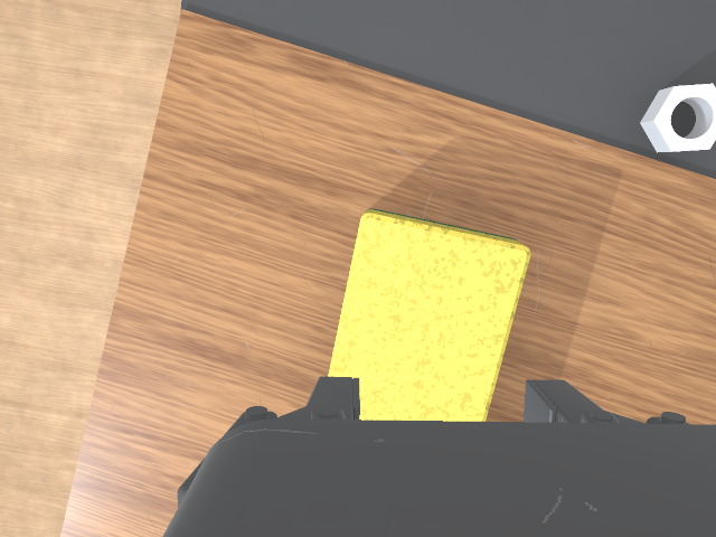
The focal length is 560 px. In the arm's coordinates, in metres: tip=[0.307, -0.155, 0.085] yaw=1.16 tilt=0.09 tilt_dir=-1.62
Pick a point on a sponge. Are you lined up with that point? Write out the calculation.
Sponge: pixel (426, 317)
Where the gripper would land: (427, 315)
Error right in the image: about 0.000 m
Error up in the image: about 0.000 m
Image right, in the arm's axes = (cos(yaw), sin(yaw)) = (cos(1.16), sin(1.16)) = (0.399, 0.917)
Image up, in the arm's axes = (-sin(yaw), cos(yaw)) = (-0.917, 0.399)
Move = error right * image right + error up * image up = 0.000 * (0.399, 0.917) + 0.000 * (-0.917, 0.399) = (0.000, 0.000) m
Target = tip + move = (0.307, -0.155) + (0.000, 0.000) = (0.307, -0.155) m
Distance to move = sqrt(0.000^2 + 0.000^2) = 0.000 m
Lined up (within 0.02 m)? 0.000 < 0.02, so yes
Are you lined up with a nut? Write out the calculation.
Nut: pixel (661, 119)
Where the gripper would land: (427, 315)
Error right in the image: about 0.091 m
Error up in the image: about 0.082 m
Image right, in the arm's axes = (cos(yaw), sin(yaw)) = (cos(1.16), sin(1.16)) = (0.399, 0.917)
Image up, in the arm's axes = (-sin(yaw), cos(yaw)) = (-0.917, 0.399)
Move = error right * image right + error up * image up = 0.091 * (0.399, 0.917) + 0.082 * (-0.917, 0.399) = (-0.039, 0.116) m
Target = tip + move = (0.307, -0.155) + (-0.039, 0.116) = (0.268, -0.039) m
Distance to move = sqrt((-0.039)^2 + 0.116^2) = 0.122 m
Lined up (within 0.02 m)? 0.122 >= 0.02, so no
